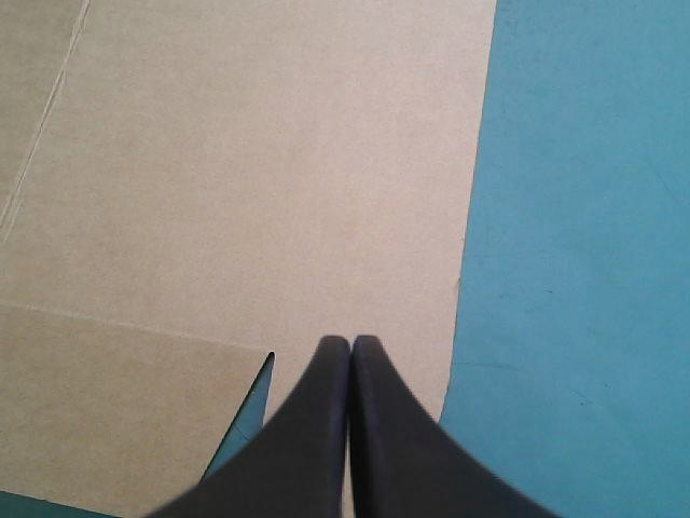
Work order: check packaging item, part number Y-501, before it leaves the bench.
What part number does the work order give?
The work order gives part number Y-501.

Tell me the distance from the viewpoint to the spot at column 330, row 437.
0.079 m

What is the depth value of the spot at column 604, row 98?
0.356 m

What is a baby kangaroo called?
A joey

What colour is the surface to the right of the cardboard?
Teal blue

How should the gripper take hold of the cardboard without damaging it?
Grip it gently by a free edge or flap, and avoid squeezing hard enough to crush or bend it.

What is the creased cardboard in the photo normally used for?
It is normally used for packing, storing or shipping things.

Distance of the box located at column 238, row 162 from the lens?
0.343 m

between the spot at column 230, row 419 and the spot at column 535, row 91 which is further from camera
The spot at column 535, row 91

